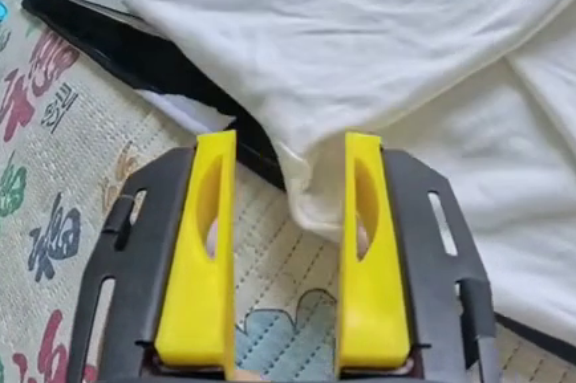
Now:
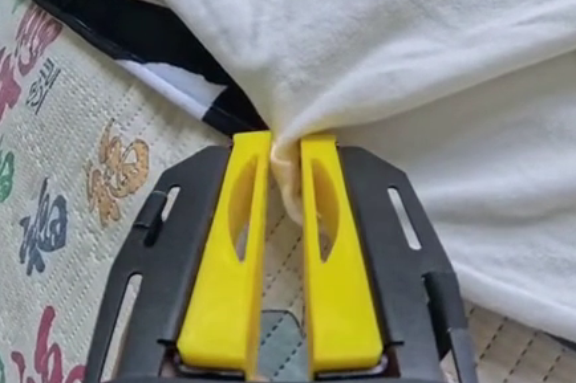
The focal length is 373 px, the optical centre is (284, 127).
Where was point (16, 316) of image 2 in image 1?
[21, 319]
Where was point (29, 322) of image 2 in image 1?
[35, 325]
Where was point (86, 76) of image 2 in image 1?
[104, 101]
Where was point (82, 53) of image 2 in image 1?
[100, 81]
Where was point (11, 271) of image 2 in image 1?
[18, 277]
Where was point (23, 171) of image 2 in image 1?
[35, 185]
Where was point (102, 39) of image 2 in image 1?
[121, 69]
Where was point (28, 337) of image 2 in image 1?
[33, 339]
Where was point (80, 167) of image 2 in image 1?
[96, 183]
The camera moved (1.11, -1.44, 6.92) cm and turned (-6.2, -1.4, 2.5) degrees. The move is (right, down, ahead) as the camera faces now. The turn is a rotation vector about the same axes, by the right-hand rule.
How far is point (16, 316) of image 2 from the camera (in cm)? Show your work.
Same point in image 1: (21, 319)
Lens distortion: too large to triangulate
Depth by eye ≈ 45.7 cm
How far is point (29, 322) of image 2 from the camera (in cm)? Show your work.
Same point in image 1: (35, 325)
Lens distortion: too large to triangulate
Depth by eye ≈ 43.5 cm
